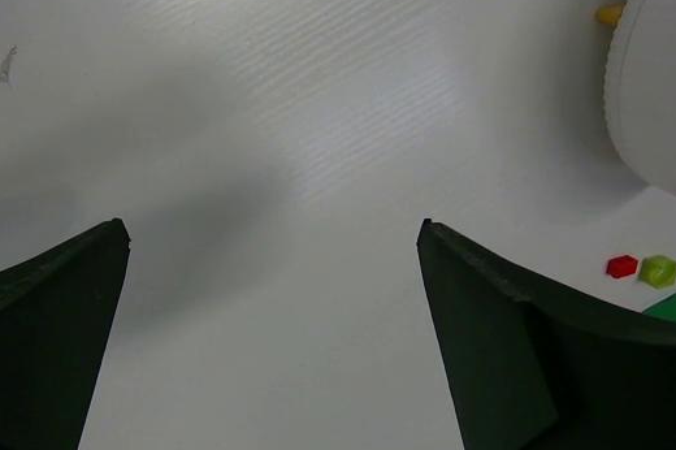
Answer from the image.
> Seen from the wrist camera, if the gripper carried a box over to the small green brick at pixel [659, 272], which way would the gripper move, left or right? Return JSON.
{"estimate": "right"}
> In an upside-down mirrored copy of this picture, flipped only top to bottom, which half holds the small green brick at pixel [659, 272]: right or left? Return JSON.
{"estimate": "right"}
